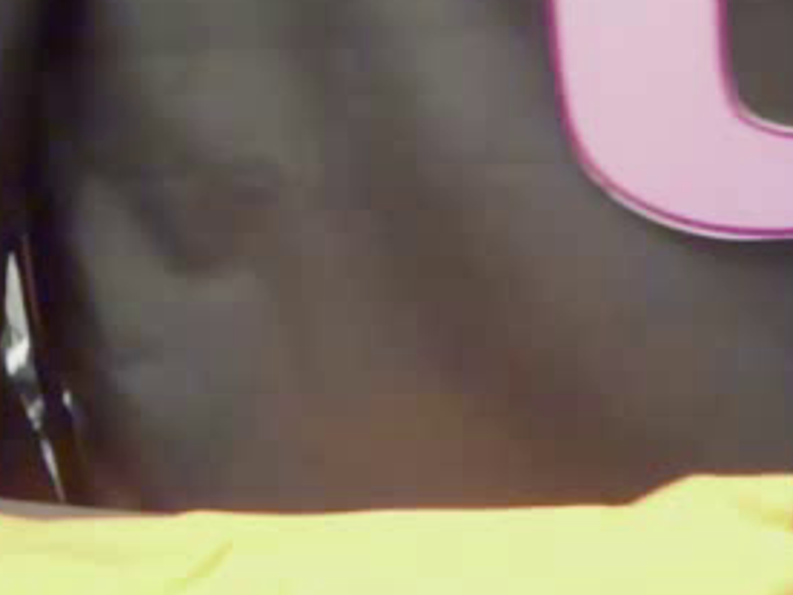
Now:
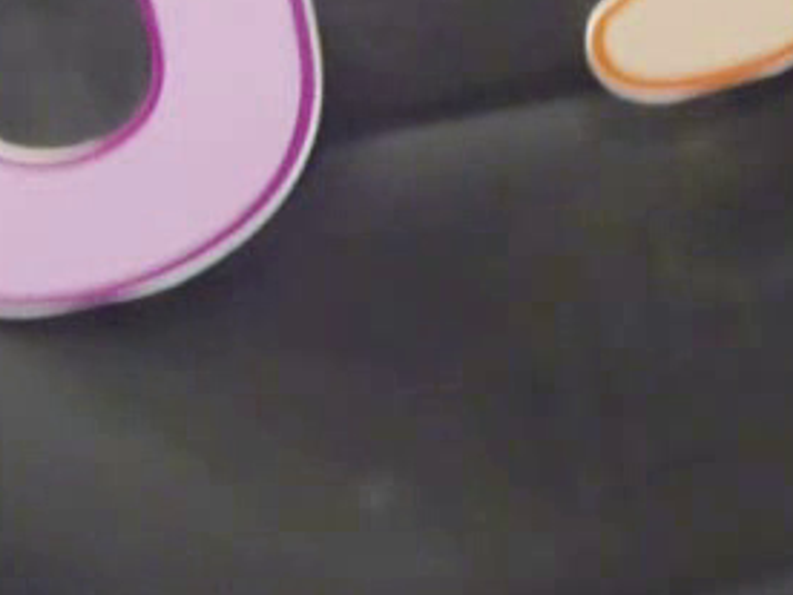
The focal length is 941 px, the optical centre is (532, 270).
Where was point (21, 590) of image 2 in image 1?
[607, 444]
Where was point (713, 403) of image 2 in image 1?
out of view
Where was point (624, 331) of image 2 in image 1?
out of view
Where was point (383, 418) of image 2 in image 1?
out of view
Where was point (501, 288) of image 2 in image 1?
out of view
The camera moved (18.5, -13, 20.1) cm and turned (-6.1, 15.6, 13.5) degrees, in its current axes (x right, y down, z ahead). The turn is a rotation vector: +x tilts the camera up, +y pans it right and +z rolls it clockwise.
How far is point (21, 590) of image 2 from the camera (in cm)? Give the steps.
Match in image 1: (607, 444)
Lens distortion: too large to triangulate
Depth ≈ 44.3 cm
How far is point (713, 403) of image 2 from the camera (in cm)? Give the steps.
Match in image 1: out of view, so can't triangulate
Depth ≈ 48.7 cm
